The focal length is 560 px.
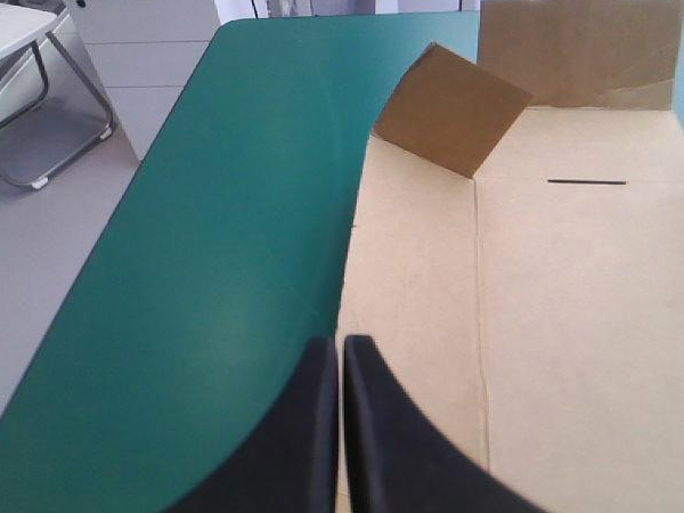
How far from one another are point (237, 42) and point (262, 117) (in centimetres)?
16.2

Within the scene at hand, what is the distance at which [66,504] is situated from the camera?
33.8 centimetres

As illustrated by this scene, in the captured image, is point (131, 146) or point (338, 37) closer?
point (338, 37)

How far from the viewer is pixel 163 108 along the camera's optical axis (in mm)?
1536

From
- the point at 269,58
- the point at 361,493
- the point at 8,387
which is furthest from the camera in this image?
the point at 8,387

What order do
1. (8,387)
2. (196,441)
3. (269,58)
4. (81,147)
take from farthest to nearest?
(81,147) > (8,387) > (269,58) > (196,441)

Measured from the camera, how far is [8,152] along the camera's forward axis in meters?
1.826

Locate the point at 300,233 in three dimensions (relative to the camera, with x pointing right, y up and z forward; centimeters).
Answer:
(-3.4, 1.9, 45.4)

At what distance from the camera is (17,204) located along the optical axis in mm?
1689

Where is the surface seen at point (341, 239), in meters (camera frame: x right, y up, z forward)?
(0.000, 0.013, 0.445)

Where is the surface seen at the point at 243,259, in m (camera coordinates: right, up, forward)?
(-0.078, -0.002, 0.443)

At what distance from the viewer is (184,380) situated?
0.380m

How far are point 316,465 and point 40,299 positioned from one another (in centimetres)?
157.1

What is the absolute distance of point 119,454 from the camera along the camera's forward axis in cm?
35.4

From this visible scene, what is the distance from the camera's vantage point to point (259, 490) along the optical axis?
0.067 m

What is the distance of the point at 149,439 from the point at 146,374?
0.047 meters

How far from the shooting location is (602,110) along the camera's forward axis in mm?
446

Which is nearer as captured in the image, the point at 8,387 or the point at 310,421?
the point at 310,421

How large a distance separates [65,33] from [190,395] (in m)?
2.351

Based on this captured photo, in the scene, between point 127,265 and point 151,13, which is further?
point 151,13

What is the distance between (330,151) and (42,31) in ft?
4.640

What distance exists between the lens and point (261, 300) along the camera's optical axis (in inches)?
16.35

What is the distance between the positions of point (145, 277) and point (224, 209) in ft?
0.285
